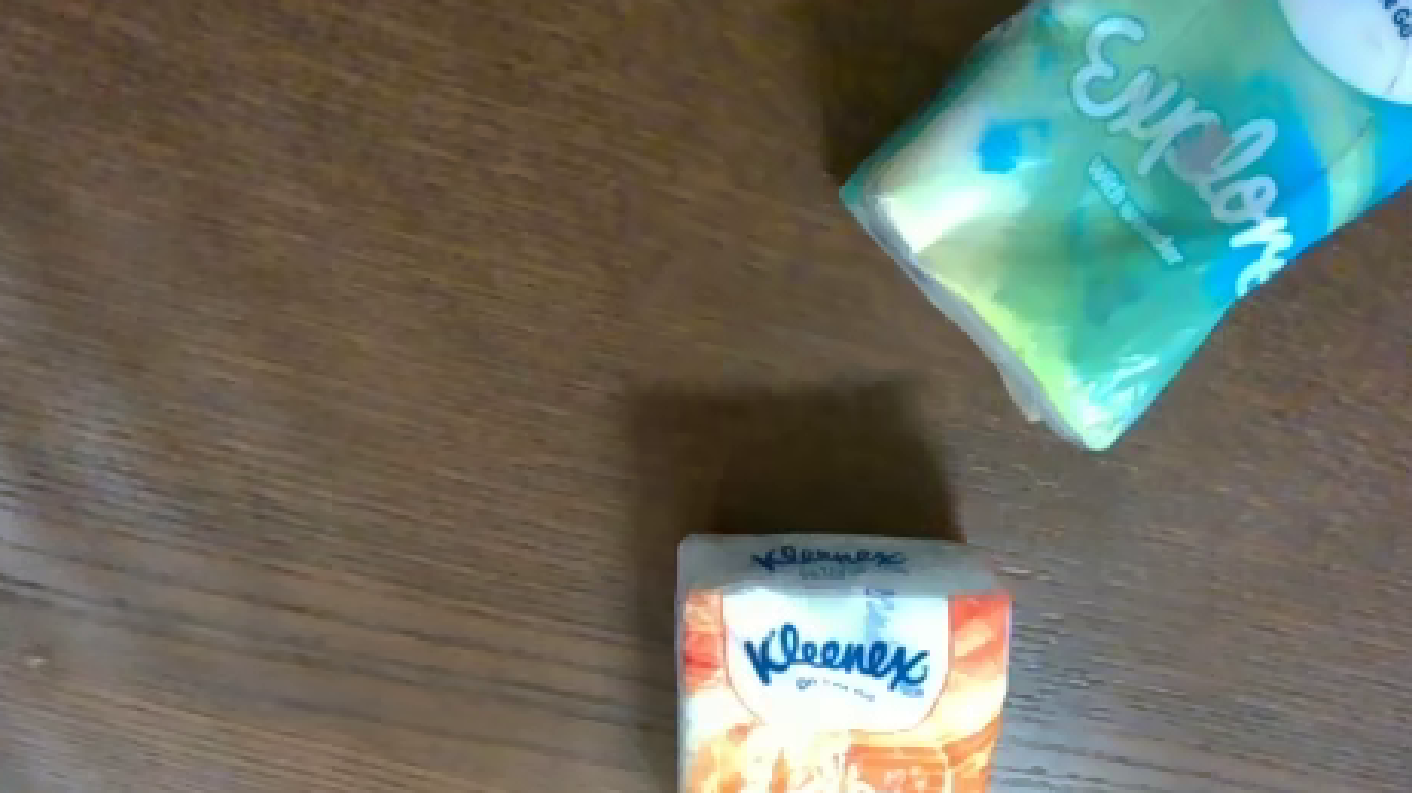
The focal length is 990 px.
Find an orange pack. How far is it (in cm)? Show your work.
Position in the image: (846, 629)
Edge pixels: (681, 741), (995, 741)
Size in pixels = 995 - 681 = 314 px
Actual size ≈ 5.1 cm
Depth = focal length × actual size / size in pixels = 990 × 5.1 / 314 = 16.1 cm
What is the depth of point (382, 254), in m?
0.164
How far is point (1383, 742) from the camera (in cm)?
19.4
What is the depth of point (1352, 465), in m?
0.173
